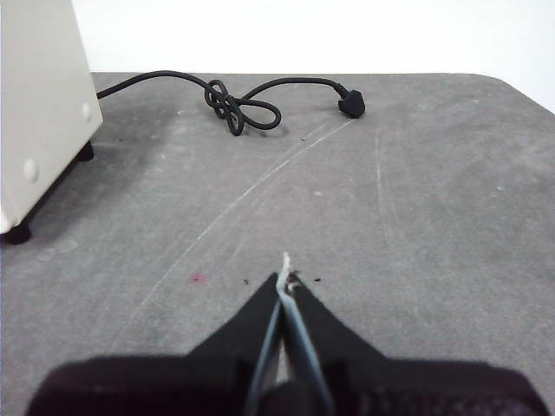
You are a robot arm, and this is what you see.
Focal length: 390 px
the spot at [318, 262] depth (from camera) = 30.2 centimetres
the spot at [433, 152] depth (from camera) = 45.6 centimetres
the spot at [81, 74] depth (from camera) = 38.9 centimetres
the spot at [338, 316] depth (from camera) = 26.0 centimetres
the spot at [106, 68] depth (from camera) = 70.3 centimetres
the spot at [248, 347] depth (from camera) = 8.2 centimetres
